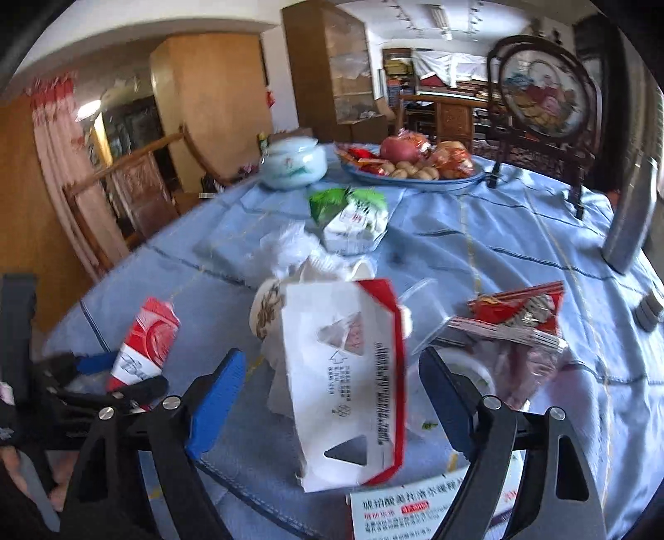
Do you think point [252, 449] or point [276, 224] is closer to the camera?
Point [252, 449]
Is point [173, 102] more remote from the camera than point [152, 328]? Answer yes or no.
Yes
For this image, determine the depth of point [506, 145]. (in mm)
Around 376 mm
